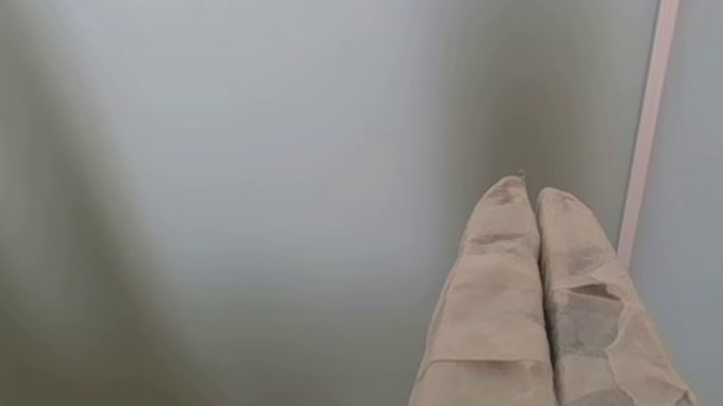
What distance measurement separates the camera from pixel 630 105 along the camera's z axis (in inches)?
20.59

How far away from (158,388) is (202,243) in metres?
0.20

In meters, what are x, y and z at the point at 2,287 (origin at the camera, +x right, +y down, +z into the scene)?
(-0.313, 0.076, 0.711)

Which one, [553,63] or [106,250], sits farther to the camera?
[106,250]

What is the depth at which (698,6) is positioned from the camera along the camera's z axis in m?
0.47

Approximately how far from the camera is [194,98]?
1.876 ft

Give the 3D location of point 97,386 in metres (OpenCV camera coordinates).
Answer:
(-0.258, 0.183, 0.780)

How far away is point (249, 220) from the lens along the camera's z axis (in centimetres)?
63.0

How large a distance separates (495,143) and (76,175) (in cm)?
32.7

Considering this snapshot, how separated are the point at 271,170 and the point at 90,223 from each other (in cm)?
16.7

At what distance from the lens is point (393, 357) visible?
2.314 feet

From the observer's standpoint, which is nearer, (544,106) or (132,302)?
(544,106)

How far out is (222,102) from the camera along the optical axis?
1.869ft

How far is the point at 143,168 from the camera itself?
2.013 feet

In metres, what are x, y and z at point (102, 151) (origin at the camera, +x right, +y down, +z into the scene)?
(-0.194, -0.038, 0.609)

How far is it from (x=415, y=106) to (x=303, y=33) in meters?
0.09

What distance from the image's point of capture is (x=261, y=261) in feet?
2.15

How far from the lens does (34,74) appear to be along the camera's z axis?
579mm

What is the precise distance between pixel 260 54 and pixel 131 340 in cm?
33.0

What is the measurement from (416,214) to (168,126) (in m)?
0.20
